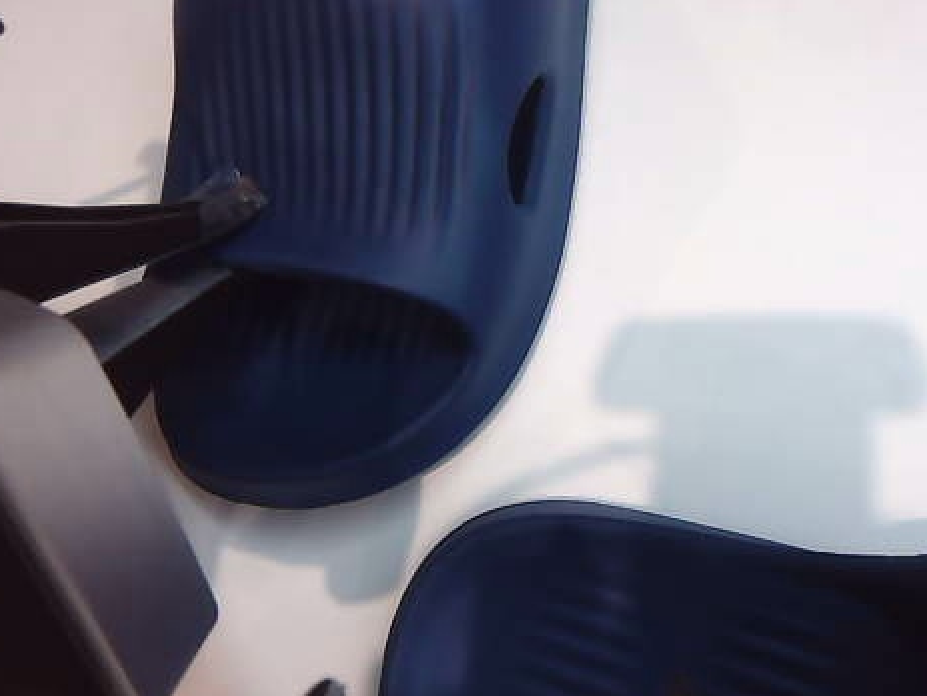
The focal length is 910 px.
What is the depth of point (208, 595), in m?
0.14
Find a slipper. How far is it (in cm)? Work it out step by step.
Pixel: (382, 43)
Opposite edges: (167, 171), (570, 195)
Span in the image = √((570 - 167)² + (195 - 171)²) = 404 px
Actual span ≈ 10.8 cm
Depth = focal length · actual span / span in the image = 910 · 10.8 / 404 = 24.3 cm
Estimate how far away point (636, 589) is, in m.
0.22
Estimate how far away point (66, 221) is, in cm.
19.0
